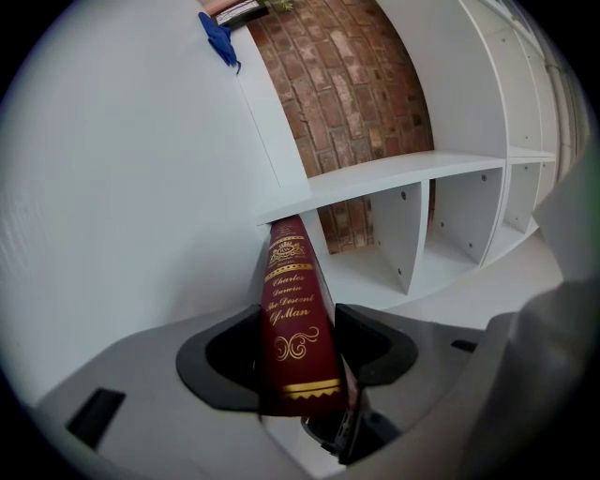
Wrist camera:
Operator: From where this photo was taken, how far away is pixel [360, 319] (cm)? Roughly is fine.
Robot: About 6 cm.
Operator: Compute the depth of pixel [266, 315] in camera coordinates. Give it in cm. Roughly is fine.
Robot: Looks like 8 cm.
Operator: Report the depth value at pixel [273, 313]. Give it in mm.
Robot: About 78 mm from the camera.
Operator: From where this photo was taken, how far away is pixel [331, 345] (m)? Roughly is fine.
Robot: Pixel [331, 345] sits about 0.07 m away.
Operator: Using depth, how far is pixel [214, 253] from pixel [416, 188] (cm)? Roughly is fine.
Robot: Just about 27 cm.
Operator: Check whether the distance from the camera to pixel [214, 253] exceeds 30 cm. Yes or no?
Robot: no
